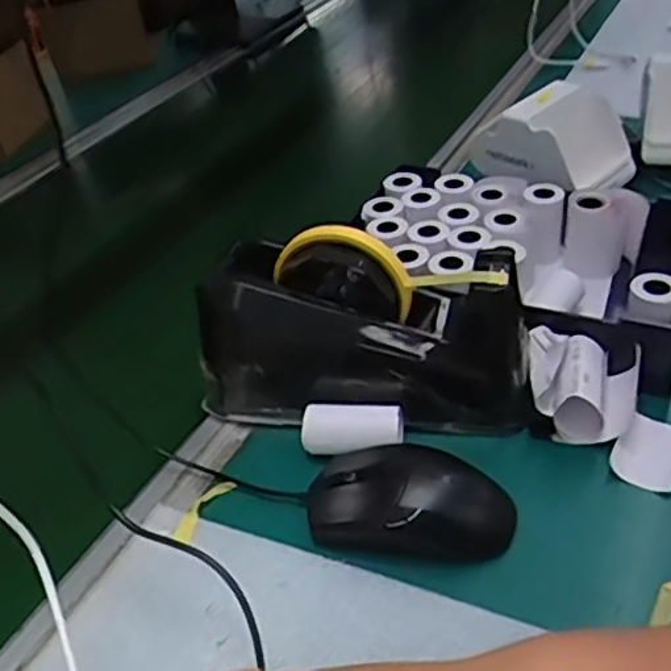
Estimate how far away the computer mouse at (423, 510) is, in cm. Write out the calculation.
Opposite edges: (306, 491), (517, 517)
True size ≈ 11.8 cm
Size in the image = √((517 - 306)² + (517 - 491)²) = 213 px
Focal length ≈ 760 px
Distance = focal length × true size / size in the image = 760 × 11.8 / 213 = 42.1 cm
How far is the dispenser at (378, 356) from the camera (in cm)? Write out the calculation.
Opposite edges: (199, 331), (526, 343)
True size ≈ 20.5 cm
Size in the image = √((526 - 199)² + (343 - 331)²) = 327 px
Distance = focal length × true size / size in the image = 760 × 20.5 / 327 = 47.6 cm
